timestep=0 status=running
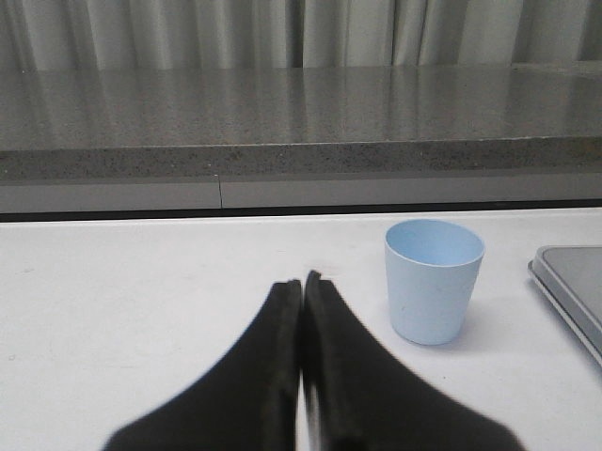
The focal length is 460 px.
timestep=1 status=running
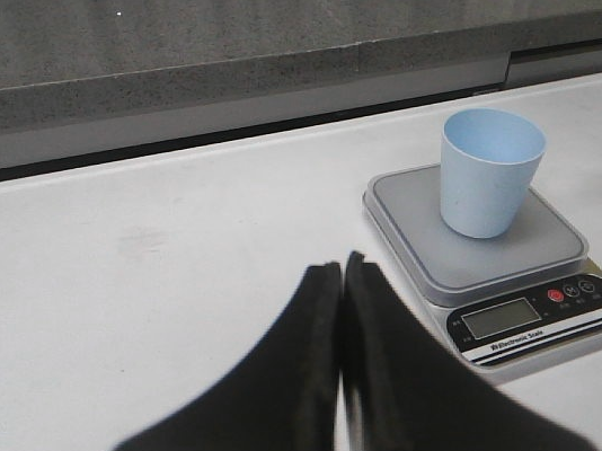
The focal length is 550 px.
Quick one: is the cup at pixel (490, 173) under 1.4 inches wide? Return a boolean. false
